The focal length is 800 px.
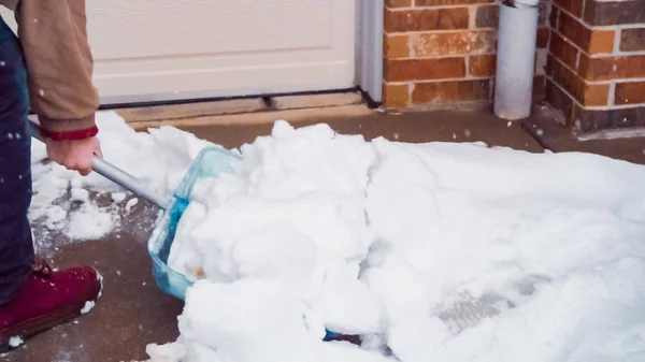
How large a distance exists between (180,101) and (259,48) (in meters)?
0.36

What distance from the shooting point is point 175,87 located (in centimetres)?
295

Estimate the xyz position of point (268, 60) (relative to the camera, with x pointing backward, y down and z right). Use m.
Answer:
(-2.96, -0.45, -0.20)

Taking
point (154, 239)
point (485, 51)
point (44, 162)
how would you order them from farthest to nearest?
1. point (485, 51)
2. point (44, 162)
3. point (154, 239)

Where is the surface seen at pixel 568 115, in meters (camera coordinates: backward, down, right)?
(-2.78, -0.23, 0.86)

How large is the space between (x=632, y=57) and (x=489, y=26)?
1.68 feet

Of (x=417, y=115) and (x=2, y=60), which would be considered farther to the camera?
(x=417, y=115)

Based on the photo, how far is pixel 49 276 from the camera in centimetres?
178

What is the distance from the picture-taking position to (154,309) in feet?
6.00

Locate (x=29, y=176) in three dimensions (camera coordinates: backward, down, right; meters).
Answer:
(-1.65, -0.01, -0.61)

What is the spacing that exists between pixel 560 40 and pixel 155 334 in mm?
1824

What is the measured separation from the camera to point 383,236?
5.85ft

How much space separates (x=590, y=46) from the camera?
2.57m

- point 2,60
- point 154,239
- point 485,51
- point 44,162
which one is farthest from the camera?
point 485,51

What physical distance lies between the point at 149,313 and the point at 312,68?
1429 millimetres

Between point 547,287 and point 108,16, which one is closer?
point 547,287

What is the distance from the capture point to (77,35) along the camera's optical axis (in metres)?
1.50

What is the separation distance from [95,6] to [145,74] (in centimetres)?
29

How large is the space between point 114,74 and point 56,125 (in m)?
1.40

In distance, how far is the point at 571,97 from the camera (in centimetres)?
275

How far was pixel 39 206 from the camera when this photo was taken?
7.36 ft

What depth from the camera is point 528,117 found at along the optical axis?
9.42ft

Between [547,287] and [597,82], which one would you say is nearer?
[547,287]
